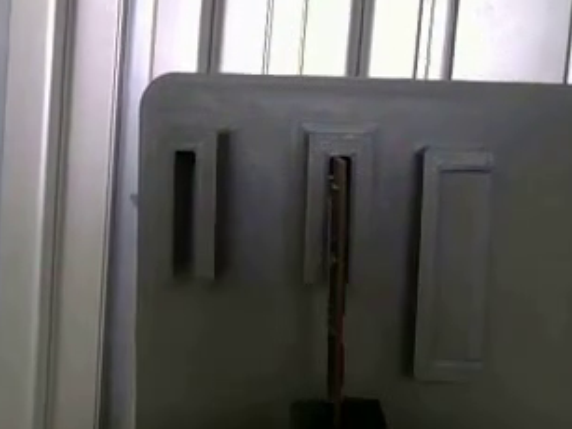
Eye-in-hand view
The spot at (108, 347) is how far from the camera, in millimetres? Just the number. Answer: 205
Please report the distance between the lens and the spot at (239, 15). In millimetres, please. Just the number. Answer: 194
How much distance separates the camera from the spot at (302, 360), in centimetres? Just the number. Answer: 19.4
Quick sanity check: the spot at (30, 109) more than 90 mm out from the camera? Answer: Yes
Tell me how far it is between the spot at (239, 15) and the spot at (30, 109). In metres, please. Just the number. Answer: 0.062
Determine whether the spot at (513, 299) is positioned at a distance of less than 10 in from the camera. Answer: Yes
